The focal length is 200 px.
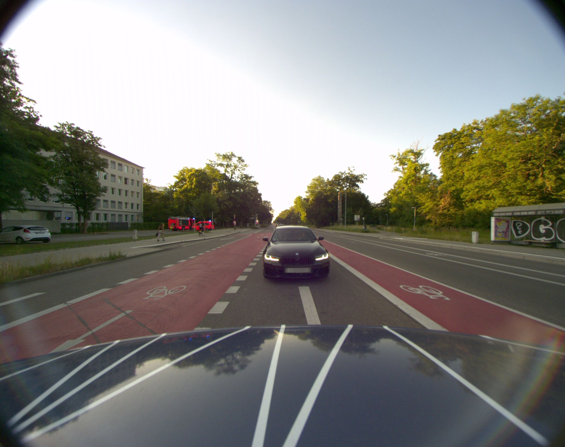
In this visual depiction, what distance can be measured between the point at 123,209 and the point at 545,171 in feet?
245

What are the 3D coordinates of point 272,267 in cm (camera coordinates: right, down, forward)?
(-28, 106, 506)

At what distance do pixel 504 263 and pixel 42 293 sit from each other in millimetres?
16840

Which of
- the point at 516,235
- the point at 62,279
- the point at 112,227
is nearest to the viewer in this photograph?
the point at 62,279

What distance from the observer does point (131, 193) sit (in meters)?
53.2

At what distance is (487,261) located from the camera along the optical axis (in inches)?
375

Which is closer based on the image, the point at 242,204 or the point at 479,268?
the point at 479,268

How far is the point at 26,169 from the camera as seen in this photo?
13.8 metres

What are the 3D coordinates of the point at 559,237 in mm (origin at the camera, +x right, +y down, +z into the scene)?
(18646, 783, 13391)

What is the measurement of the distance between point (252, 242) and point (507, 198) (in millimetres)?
30482

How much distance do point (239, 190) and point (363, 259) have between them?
48493mm

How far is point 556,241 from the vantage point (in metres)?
13.5

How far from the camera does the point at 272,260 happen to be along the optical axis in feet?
17.1

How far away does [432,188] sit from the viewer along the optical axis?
32.9 metres

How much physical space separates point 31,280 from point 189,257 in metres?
5.12

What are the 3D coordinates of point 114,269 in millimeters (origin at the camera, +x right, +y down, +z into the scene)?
(-6821, 1752, 7991)

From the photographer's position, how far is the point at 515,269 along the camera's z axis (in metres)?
7.92

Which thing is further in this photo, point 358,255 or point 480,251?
point 480,251

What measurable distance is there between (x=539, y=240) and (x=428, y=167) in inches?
1881

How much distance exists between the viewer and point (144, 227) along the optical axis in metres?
46.1

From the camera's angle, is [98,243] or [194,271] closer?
[194,271]

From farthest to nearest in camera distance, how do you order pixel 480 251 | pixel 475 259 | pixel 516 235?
pixel 516 235, pixel 480 251, pixel 475 259

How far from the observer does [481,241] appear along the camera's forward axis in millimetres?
17124
